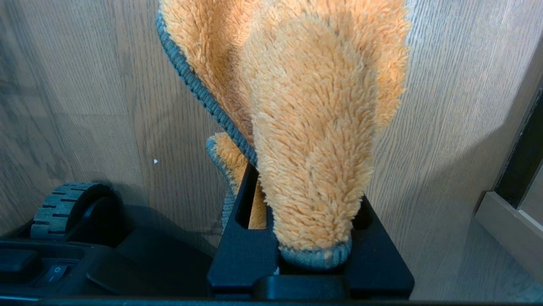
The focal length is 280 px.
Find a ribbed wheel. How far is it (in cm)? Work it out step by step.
Location: (65, 205)
Edges: (52, 191), (77, 221)
Span in pixels = sqrt((77 - 52)^2 + (221 - 191)^2) = 39 px
True span: about 6.2 cm
Depth = focal length * true span / span in pixels = 280 * 6.2 / 39 = 44.5 cm
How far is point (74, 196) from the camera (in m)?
0.423
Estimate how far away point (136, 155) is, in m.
0.476
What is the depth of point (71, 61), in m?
0.411
